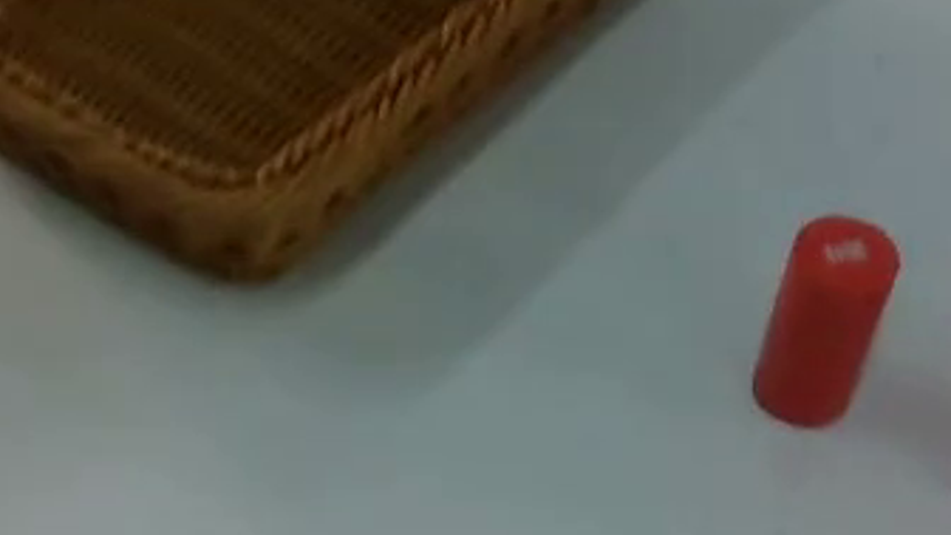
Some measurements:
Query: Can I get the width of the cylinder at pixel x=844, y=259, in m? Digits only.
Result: 0.027
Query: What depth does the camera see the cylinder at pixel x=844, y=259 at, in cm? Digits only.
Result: 47.2
